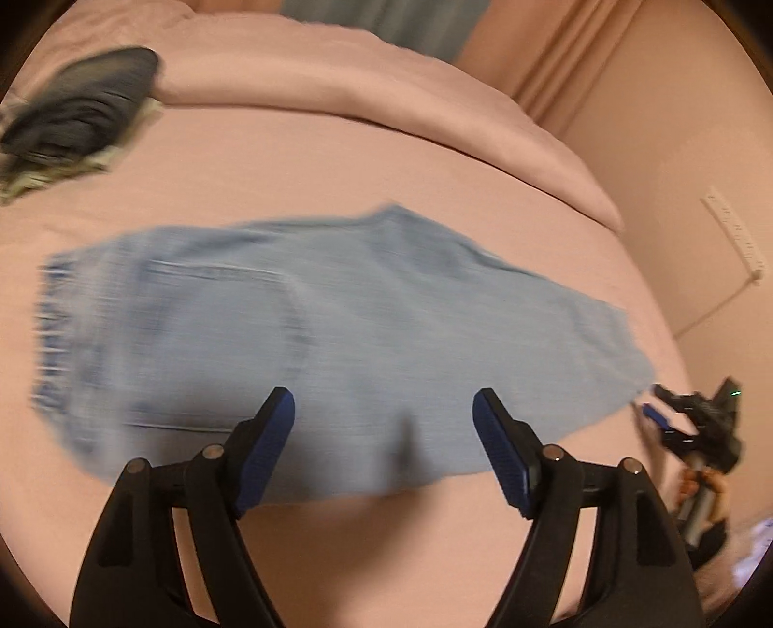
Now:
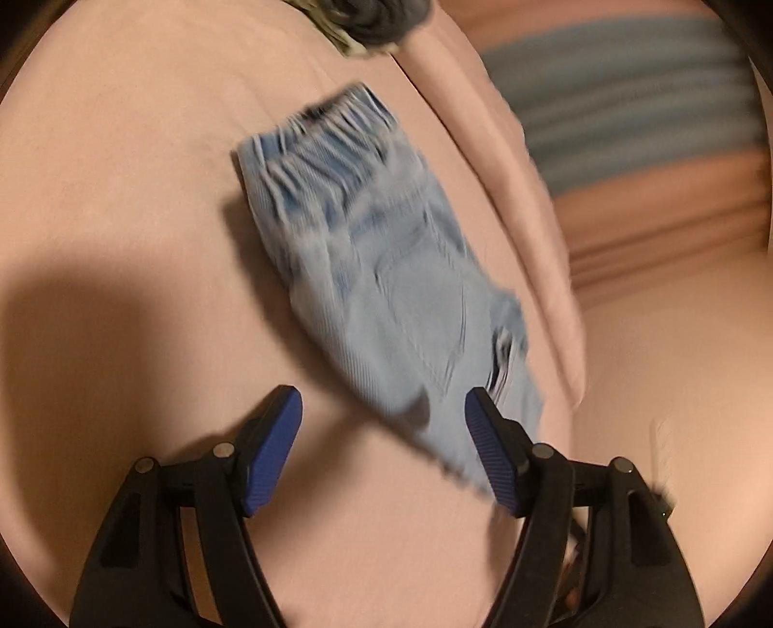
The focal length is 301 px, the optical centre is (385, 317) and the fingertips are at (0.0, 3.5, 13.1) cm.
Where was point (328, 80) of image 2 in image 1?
[91, 225]
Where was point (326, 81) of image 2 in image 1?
[89, 228]
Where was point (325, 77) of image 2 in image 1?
[87, 224]
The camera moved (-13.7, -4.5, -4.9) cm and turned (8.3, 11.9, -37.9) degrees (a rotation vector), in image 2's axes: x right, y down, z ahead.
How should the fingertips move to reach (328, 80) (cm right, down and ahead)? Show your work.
Match in image 1: (91, 225)
Lens distortion: too large to triangulate
Depth by eye ≈ 14.5 cm
Right of the camera ≈ -3.7 cm
Down from the camera ≈ -15.2 cm
Offset = (right, down, depth) − fingertips = (-3.7, -15.2, 14.5) − (0.0, 3.5, 13.1) = (-3.7, -18.7, 1.4) cm
Would closing now pinch that exact spot? no
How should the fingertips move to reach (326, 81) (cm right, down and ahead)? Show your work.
Match in image 1: (89, 228)
Lens distortion: too large to triangulate
Depth by eye ≈ 14.4 cm
Right of the camera ≈ -3.7 cm
Down from the camera ≈ -15.0 cm
Offset = (right, down, depth) − fingertips = (-3.7, -15.0, 14.4) − (0.0, 3.5, 13.1) = (-3.7, -18.5, 1.3) cm
Would closing now pinch that exact spot? no
